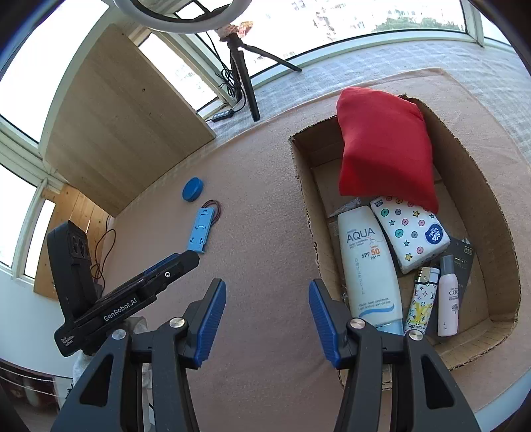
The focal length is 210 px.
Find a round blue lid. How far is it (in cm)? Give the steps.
Position in the image: (192, 188)
Opposite edges: (185, 201), (199, 178)
Size in the image = sqrt((199 - 185)^2 + (201 - 178)^2) = 27 px
Actual size ≈ 5.0 cm
Depth = focal length * actual size / size in the image = 210 * 5.0 / 27 = 38.9 cm
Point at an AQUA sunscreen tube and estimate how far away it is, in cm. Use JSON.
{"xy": [368, 269], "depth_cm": 15.7}
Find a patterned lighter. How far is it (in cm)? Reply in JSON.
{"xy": [419, 306], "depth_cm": 13.3}
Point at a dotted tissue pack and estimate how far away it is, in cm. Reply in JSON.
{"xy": [411, 232], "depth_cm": 14.6}
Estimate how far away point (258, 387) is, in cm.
19.3
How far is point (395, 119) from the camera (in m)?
0.140
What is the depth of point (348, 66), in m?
0.314
